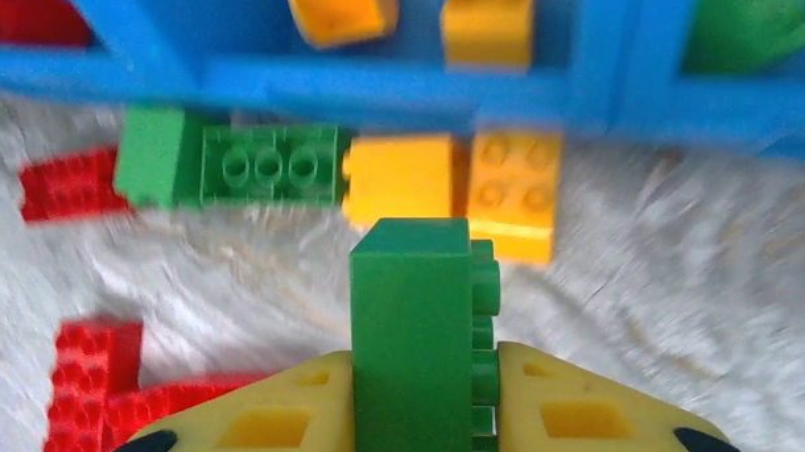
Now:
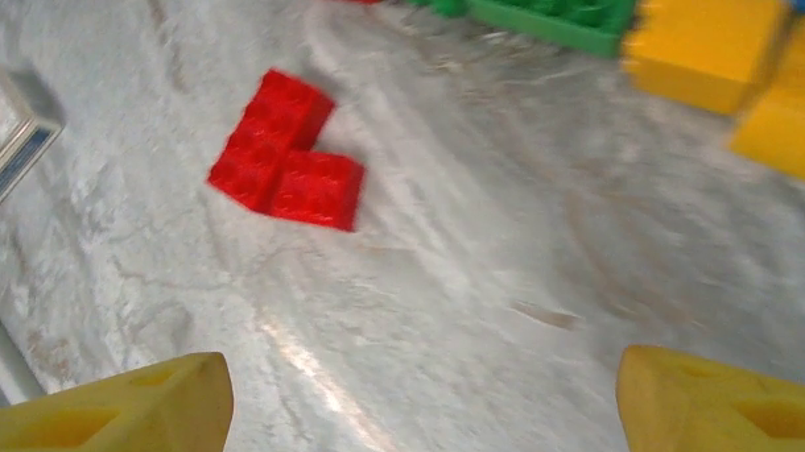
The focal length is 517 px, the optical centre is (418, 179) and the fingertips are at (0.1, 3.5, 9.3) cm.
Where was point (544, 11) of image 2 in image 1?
[273, 190]
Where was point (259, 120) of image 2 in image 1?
[70, 382]
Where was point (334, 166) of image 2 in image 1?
[152, 402]
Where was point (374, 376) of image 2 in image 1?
out of view
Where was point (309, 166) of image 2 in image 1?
[131, 409]
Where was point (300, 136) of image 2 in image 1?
[116, 378]
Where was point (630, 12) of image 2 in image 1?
[339, 174]
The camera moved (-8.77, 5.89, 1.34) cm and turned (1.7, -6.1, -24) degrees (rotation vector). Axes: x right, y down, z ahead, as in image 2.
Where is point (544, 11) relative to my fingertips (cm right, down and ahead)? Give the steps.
In image 1: (273, 190)
Lens distortion: small
With the camera's turn undone = (273, 190) rotated by (-1.7, 6.1, 24) degrees = (334, 157)
Disparity in x = 334 - 544 = -210 px
Pixels from centre = 334 - 418 = -84 px
Depth = (focal length * move right - pixels from centre * move ahead) / disparity = (517 * (-8.77) - (-84) * 1.34) / (-210) = (-4534.09 - (-112.56)) / (-210) = -4421.53 / (-210) = 21.1 cm
Right of the camera = (x - centre x) * depth / focal length = (544 - 418) * 21.1 / 517 = 5.1 cm
Down from the camera = (y - centre y) * depth / focal length = (11 - 179) * 21.1 / 517 = -6.9 cm
Offset = (right, down, depth) - fingertips = (5.1, -6.9, 21.1) - (0.1, 3.5, 9.3) = (5.0, -10.4, 11.8) cm
Between the fingers? no
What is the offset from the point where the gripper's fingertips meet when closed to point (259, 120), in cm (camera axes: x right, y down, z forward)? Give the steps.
In image 1: (70, 382)
Lens distortion: small
With the camera's turn undone = (70, 382) rotated by (-1.7, 6.1, 24) degrees = (91, 246)
Disparity in x = 91 - 259 = -168 px
Pixels from centre = 91 - 418 = -327 px
Depth = (focal length * move right - pixels from centre * move ahead) / disparity = (517 * (-8.77) - (-327) * 1.34) / (-168) = (-4534.09 - (-438.18)) / (-168) = -4095.91 / (-168) = 24.4 cm
Right of the camera = (x - centre x) * depth / focal length = (259 - 418) * 24.4 / 517 = -7.5 cm
Down from the camera = (y - centre y) * depth / focal length = (120 - 179) * 24.4 / 517 = -2.8 cm
Offset = (right, down, depth) - fingertips = (-7.5, -2.8, 24.4) - (0.1, 3.5, 9.3) = (-7.6, -6.3, 15.1) cm
Between the fingers? no
